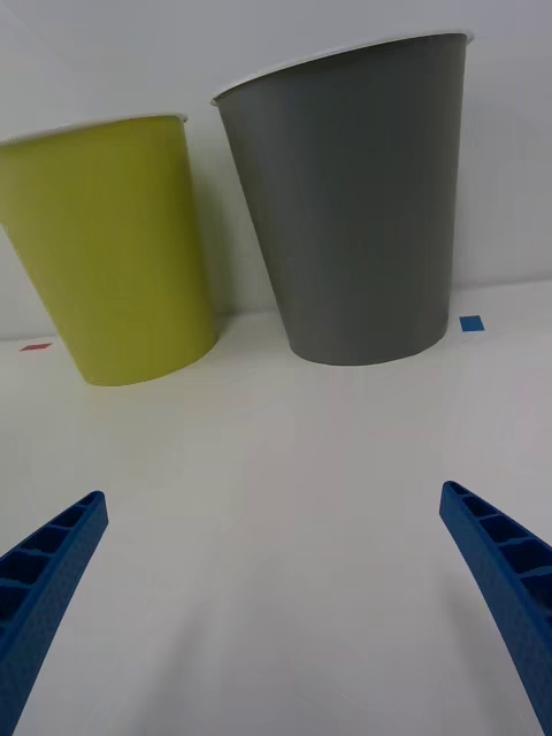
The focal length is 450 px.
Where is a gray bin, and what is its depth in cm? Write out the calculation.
Location: (357, 217)
Opposite edges: (336, 49), (421, 350)
Apparent span = √((421 − 336)² + (350 − 49)²) = 313 px
True span ≈ 23.5 cm
Depth = focal length × true span ÷ apparent span = 450 × 23.5 ÷ 313 = 33.8 cm
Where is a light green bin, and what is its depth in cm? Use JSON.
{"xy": [120, 253], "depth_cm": 39.5}
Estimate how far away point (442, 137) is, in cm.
32.3
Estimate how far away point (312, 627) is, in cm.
19.0
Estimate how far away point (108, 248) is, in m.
0.391
